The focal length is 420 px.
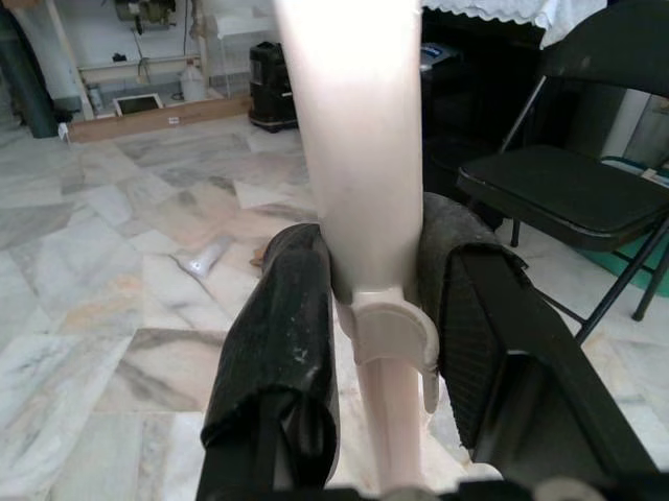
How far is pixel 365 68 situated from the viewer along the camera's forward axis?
65 mm

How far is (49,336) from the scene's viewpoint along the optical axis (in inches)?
43.38

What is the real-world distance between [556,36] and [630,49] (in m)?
0.282

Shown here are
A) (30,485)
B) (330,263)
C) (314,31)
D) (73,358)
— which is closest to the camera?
(314,31)

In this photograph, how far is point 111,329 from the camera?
1119 mm

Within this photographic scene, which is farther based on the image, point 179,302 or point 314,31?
point 179,302

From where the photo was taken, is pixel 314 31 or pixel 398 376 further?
pixel 398 376

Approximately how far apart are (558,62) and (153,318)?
1220 mm

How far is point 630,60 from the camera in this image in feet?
3.058

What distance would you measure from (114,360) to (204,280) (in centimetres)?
32.9

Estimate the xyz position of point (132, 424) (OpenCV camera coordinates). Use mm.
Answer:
(-433, 386, 907)

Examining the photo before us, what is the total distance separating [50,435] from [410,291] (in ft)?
3.558

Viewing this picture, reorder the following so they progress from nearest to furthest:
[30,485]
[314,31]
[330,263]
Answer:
[314,31], [330,263], [30,485]

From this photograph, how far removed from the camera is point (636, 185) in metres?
0.948

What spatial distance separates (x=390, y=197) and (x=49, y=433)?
1097 mm

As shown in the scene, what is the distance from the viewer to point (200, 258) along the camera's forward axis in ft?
4.334

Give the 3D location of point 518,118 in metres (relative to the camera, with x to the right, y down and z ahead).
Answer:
(0.461, -0.315, 1.066)

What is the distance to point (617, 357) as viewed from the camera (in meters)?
1.055

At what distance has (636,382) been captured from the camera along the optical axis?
991mm

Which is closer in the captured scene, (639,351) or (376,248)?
(376,248)

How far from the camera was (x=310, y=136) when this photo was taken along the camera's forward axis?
0.075 metres

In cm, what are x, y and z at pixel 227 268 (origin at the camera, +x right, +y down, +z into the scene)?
(-33.2, 7.6, 131.7)

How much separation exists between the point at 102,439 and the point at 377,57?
1.047 meters
